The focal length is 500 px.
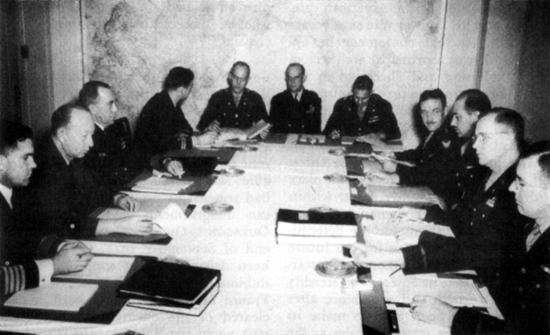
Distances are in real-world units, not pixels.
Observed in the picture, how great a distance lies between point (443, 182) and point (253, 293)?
171 centimetres

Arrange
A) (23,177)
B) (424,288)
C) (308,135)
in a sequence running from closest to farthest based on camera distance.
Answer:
(424,288) → (23,177) → (308,135)

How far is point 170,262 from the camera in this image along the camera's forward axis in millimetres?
1555

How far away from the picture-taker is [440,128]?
320cm

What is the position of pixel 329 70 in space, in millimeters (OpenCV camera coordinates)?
(571, -1012, 5195)

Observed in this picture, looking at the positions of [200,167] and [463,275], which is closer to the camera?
[463,275]

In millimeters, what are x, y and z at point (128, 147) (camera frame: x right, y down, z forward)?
(-997, -134, 3387)

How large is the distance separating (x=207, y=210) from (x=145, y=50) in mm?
3636

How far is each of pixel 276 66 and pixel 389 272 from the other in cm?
390

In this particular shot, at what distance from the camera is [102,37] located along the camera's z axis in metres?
5.31

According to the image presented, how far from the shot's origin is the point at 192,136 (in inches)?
143

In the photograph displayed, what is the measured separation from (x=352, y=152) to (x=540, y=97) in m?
1.55

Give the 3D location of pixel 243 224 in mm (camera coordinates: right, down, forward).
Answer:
(-129, 233, 2020)

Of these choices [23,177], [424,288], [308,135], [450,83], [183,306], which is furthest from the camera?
[450,83]

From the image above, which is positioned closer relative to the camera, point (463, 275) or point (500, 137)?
point (463, 275)

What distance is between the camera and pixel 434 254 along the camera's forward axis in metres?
1.65

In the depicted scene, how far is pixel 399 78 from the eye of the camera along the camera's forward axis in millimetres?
5137

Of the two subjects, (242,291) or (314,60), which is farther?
(314,60)

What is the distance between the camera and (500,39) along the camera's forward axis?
15.4ft

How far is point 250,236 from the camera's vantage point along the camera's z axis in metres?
1.90

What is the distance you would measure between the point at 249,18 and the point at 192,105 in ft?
3.63

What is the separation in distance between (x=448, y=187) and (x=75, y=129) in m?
1.98

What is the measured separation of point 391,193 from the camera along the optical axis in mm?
2447
